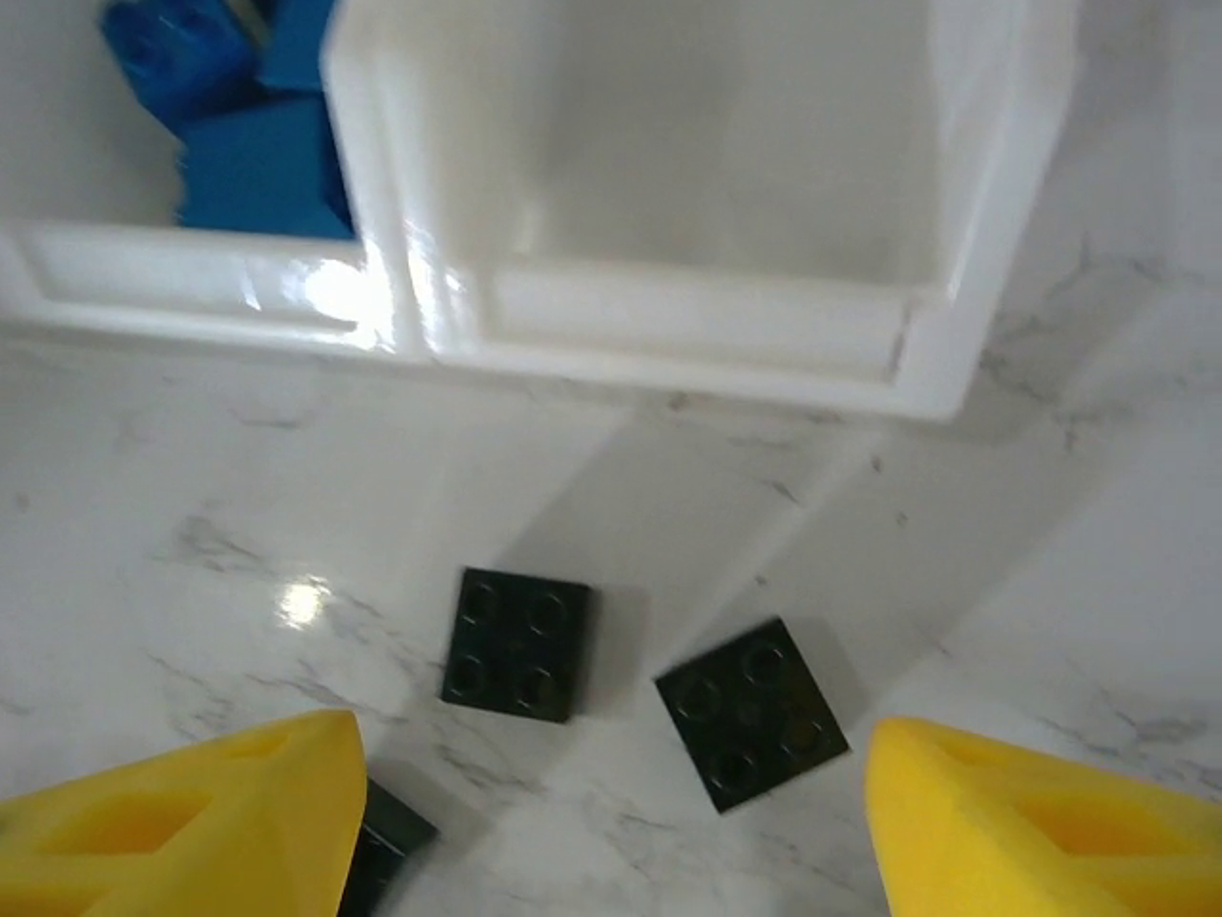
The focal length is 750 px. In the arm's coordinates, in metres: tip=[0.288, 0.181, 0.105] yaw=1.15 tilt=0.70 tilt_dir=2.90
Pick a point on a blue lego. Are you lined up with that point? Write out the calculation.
Blue lego: at (260, 167)
Going straight down, the gripper lands at: (669, 716)
Gap right in the picture ≈ -0.100 m
Gap up in the picture ≈ 0.133 m
Picture right, in the arm's axes = (cos(yaw), sin(yaw)) = (cos(1.15), sin(1.15)) = (0.408, 0.913)
Picture up, in the arm's axes = (-sin(yaw), cos(yaw)) = (-0.913, 0.408)
Move = gap right × picture right + gap up × picture up = -0.100 × (0.408, 0.913) + 0.133 × (-0.913, 0.408) = (-0.162, -0.037) m
Target = tip + move = (0.288, 0.181) + (-0.162, -0.037) = (0.126, 0.144) m
Distance to move = √((-0.162)² + (-0.037)²) = 0.166 m
Lined up (within 0.02 m)? 0.166 ≥ 0.02, so no
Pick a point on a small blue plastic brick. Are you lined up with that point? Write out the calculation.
Small blue plastic brick: at (184, 52)
Going straight down, the gripper lands at: (669, 716)
Gap right in the picture ≈ -0.120 m
Gap up in the picture ≈ 0.163 m
Picture right, in the arm's axes = (cos(yaw), sin(yaw)) = (cos(1.15), sin(1.15)) = (0.408, 0.913)
Picture up, in the arm's axes = (-sin(yaw), cos(yaw)) = (-0.913, 0.408)
Move = gap right × picture right + gap up × picture up = -0.120 × (0.408, 0.913) + 0.163 × (-0.913, 0.408) = (-0.198, -0.043) m
Target = tip + move = (0.288, 0.181) + (-0.198, -0.043) = (0.090, 0.138) m
Distance to move = √((-0.198)² + (-0.043)²) = 0.203 m
Lined up (within 0.02 m)? 0.203 ≥ 0.02, so no
